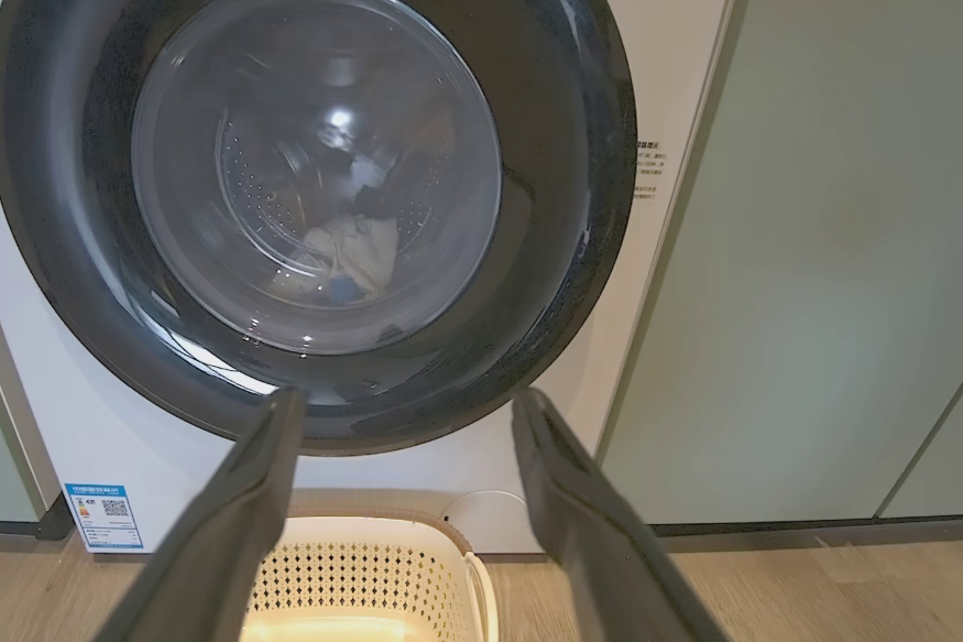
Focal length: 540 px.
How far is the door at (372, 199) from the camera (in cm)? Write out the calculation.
True size ≈ 46.8 cm
Endpoints: (1, 199), (630, 199)
Size in the image = 630 − 1 = 629 px
Distance = focal length × true size ÷ size in the image = 540 × 46.8 ÷ 629 = 40.2 cm
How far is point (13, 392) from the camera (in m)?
0.532
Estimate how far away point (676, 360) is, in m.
0.532
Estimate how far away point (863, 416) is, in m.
0.592
